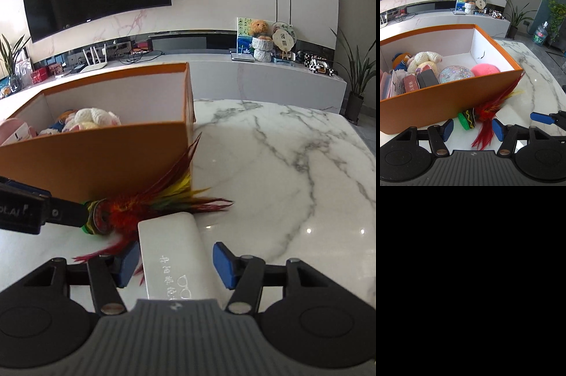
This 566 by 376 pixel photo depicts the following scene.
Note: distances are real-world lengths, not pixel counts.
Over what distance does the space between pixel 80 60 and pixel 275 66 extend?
4.884ft

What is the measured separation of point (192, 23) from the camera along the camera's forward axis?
3.948 ft

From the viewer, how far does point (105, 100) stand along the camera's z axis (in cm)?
36.0

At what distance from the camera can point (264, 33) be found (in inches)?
43.06

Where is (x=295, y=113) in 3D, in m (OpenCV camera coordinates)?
(0.246, -0.171, 0.433)

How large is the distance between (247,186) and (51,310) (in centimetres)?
26.4

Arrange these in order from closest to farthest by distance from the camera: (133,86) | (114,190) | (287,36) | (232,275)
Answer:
(232,275) < (114,190) < (133,86) < (287,36)

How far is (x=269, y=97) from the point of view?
1.290m

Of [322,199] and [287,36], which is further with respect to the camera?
[287,36]

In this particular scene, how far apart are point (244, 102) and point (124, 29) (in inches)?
54.88

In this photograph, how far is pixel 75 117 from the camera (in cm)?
29.9

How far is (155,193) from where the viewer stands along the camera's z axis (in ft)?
0.687

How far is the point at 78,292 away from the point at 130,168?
0.453ft

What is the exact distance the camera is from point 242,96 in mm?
1321

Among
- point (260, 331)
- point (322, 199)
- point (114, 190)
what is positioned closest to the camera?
point (260, 331)

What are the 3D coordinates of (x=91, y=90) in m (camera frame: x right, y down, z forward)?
(-0.176, -0.181, 0.343)

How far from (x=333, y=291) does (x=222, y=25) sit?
1639 millimetres

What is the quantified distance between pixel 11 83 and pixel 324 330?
2.368 m

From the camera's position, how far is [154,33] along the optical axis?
1283 mm

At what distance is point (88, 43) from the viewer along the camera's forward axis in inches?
52.22

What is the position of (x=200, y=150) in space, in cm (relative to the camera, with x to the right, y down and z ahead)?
(2.0, -5.9, 33.8)

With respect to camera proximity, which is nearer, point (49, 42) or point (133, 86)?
point (133, 86)

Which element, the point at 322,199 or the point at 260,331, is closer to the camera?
the point at 260,331
